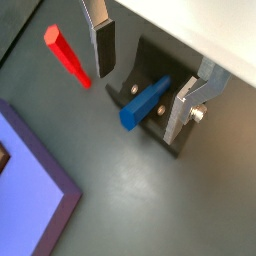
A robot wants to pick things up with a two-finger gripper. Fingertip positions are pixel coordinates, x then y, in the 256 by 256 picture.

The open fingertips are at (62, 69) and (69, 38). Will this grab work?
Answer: Yes

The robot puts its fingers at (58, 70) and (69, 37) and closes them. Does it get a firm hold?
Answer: Yes

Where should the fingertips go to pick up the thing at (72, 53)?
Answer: [[54, 67], [76, 40]]

